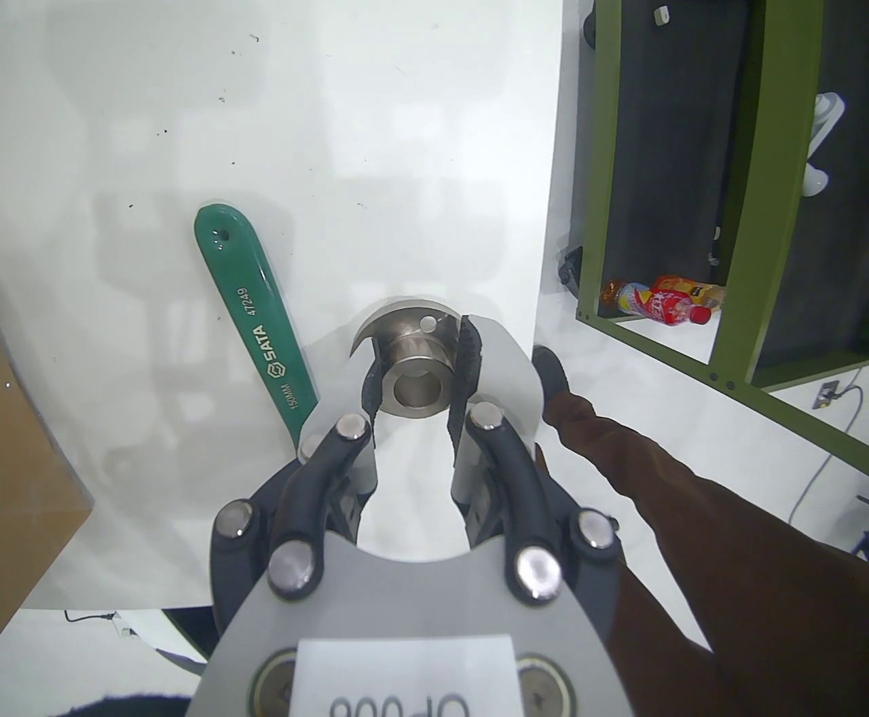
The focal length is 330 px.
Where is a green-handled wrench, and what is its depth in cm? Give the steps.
Pixel: (231, 247)
Edges: (239, 332), (285, 311)
Span in pixels = sqrt((285 - 239)**2 + (332 - 311)**2) = 51 px
Real span ~ 2.0 cm
Depth = focal length * real span / span in pixels = 330 * 2.0 / 51 = 12.9 cm
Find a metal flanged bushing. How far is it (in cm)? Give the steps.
Pixel: (415, 335)
Edges: (394, 414), (412, 299)
Span in pixels = sqrt((412 - 394)**2 + (414 - 299)**2) = 116 px
Real span ~ 4.7 cm
Depth = focal length * real span / span in pixels = 330 * 4.7 / 116 = 13.4 cm
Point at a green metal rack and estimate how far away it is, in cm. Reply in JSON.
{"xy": [758, 272], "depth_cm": 35.7}
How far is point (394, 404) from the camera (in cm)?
13.3
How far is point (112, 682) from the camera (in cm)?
114.6
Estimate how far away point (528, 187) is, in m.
0.133
